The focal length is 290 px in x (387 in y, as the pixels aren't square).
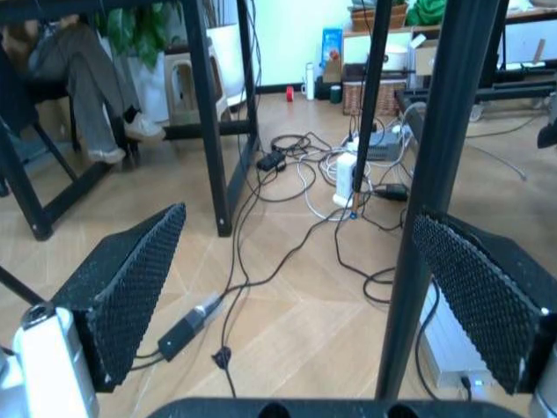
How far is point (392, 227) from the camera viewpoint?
111.0cm

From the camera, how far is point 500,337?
7.8 centimetres

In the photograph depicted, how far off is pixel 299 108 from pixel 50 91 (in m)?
1.59

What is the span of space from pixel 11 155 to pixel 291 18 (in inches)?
79.83

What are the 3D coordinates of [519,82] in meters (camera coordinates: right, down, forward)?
(1.523, -0.600, 1.789)

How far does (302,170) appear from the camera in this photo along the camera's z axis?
1.52m

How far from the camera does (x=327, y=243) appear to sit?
3.540 ft

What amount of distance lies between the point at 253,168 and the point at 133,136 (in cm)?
70.9

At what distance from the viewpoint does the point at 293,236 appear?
113.4 cm

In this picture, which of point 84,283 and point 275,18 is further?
point 275,18

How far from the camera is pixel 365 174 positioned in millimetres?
1426

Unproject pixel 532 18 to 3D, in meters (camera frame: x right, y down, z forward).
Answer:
(1.692, -0.948, 1.893)

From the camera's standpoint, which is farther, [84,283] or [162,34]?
[162,34]

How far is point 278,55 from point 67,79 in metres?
1.62

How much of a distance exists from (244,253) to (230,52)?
5.034ft

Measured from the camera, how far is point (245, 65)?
1582 millimetres

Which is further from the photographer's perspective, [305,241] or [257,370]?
[305,241]

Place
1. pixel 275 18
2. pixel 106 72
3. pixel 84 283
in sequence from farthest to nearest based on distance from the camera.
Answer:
1. pixel 275 18
2. pixel 106 72
3. pixel 84 283

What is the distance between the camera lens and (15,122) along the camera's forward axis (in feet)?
4.38

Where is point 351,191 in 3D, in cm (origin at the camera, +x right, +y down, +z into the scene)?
(31.1, -5.6, 120.8)

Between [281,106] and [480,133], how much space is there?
54.76 inches

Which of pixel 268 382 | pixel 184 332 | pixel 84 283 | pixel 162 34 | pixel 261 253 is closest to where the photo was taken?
pixel 84 283

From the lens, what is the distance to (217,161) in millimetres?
1041
